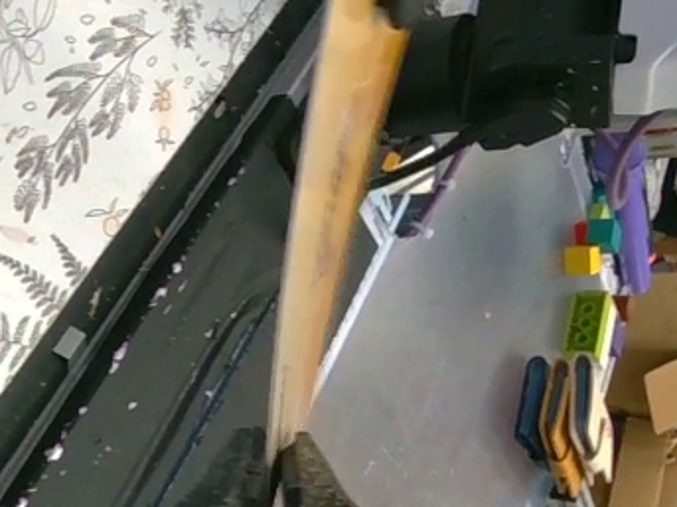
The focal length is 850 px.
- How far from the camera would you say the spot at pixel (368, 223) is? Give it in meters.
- 0.516 m
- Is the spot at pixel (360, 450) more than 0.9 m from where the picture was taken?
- no
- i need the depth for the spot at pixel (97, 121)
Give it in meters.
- 0.341 m
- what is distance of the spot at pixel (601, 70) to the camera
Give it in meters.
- 0.403 m
